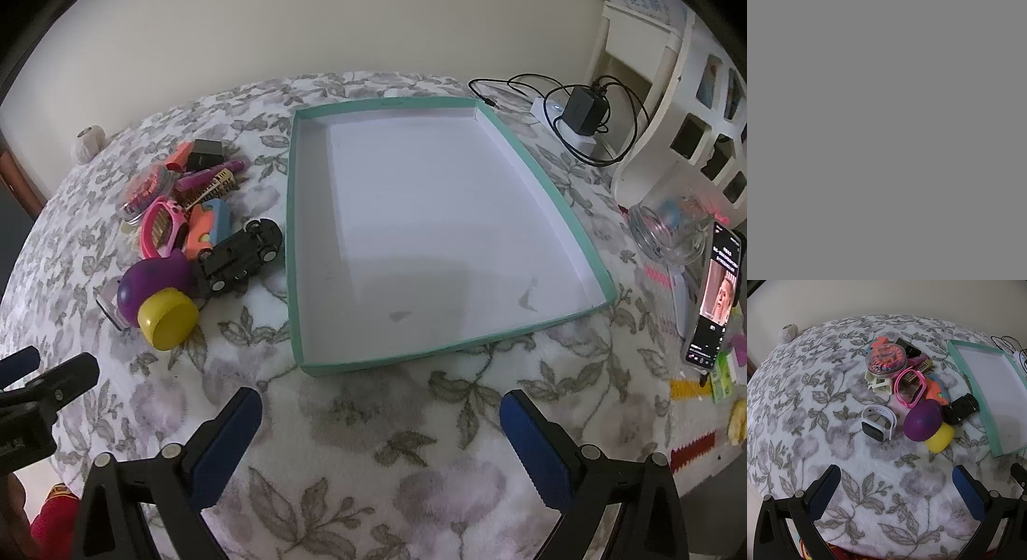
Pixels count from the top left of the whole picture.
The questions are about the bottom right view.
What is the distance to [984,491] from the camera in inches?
2.28

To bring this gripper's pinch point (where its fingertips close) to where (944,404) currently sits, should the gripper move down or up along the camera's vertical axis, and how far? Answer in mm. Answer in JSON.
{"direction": "up", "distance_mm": 68}

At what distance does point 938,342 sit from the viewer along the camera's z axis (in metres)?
0.31

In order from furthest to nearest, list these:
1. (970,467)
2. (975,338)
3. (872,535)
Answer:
(975,338) → (970,467) → (872,535)

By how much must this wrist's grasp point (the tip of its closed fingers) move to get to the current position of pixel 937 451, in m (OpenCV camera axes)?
(0.058, -0.001, 0.035)

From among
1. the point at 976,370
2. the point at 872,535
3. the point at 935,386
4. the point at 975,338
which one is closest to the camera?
the point at 872,535

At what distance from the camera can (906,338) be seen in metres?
0.32

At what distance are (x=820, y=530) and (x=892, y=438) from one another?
0.20m

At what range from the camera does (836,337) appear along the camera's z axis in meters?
0.36

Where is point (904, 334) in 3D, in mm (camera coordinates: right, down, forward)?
(46, -253, 328)

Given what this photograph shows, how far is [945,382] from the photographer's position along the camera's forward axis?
0.24 metres

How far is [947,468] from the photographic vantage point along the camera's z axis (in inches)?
6.90

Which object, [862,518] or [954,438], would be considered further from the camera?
[954,438]

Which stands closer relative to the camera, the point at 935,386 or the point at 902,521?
the point at 902,521

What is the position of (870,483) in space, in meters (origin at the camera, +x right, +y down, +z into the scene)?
(-0.025, 0.092, 0.176)

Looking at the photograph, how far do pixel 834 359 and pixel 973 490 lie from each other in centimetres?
36.8

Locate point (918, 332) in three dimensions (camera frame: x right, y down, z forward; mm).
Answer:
(92, -272, 335)

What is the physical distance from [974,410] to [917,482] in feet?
0.50

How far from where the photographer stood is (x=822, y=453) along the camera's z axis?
0.20 metres

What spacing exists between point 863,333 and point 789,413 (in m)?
0.32

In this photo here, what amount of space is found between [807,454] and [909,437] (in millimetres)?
180

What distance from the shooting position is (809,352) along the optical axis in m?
0.35

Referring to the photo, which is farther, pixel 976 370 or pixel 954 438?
pixel 976 370

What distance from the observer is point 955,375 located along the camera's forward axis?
251 mm

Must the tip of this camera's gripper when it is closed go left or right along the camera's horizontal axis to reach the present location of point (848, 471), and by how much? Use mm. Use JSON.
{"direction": "left", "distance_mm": 67}

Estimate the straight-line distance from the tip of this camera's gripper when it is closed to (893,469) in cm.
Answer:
6.2

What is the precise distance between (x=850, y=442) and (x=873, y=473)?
0.208ft
